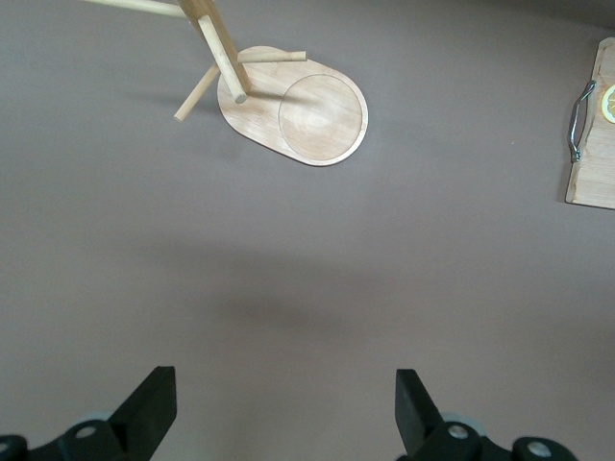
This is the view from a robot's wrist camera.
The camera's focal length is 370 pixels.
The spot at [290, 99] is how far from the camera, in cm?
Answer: 52.7 cm
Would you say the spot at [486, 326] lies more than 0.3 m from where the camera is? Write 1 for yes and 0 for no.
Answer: 1
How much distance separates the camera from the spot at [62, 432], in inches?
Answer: 23.0 in
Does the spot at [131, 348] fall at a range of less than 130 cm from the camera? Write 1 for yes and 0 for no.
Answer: 1
